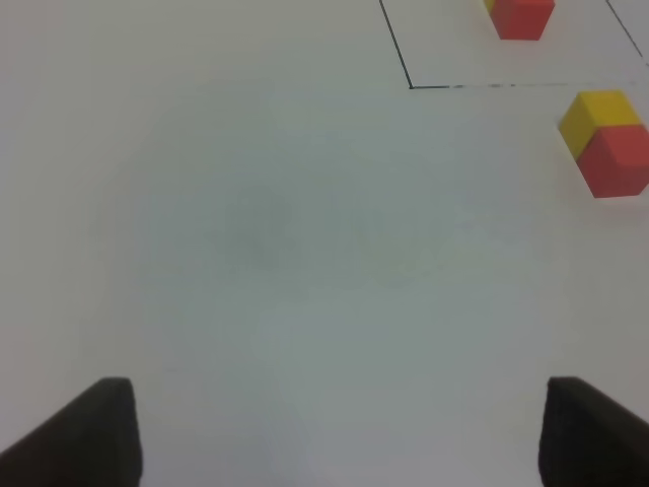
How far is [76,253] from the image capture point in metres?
0.411

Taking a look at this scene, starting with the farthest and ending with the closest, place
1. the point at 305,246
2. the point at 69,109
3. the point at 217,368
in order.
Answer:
the point at 69,109 > the point at 305,246 > the point at 217,368

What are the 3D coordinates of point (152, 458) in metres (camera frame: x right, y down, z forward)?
(-0.093, 0.119, 0.339)

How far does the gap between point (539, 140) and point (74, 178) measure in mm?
362

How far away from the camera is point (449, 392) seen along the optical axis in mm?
376

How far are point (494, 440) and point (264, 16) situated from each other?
0.413 m

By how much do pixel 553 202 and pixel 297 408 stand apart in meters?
0.251

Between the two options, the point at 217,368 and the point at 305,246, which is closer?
the point at 217,368

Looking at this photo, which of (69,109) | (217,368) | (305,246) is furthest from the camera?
(69,109)

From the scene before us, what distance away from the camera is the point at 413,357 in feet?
1.269

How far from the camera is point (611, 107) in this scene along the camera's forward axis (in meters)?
0.481

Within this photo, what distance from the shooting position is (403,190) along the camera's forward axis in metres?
0.464

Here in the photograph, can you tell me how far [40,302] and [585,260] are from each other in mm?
367

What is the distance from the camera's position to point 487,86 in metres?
0.540

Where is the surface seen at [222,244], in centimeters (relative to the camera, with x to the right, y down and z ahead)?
(-6.9, 0.3, 42.4)

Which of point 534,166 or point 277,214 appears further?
point 534,166

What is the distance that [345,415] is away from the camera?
1.188 ft

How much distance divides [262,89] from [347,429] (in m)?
0.290

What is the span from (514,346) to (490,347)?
0.016 meters

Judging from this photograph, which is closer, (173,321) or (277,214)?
(173,321)

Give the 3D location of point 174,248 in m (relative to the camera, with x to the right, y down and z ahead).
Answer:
(-0.101, 0.005, 0.419)

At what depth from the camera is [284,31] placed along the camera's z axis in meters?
0.561

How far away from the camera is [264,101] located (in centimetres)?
50.6
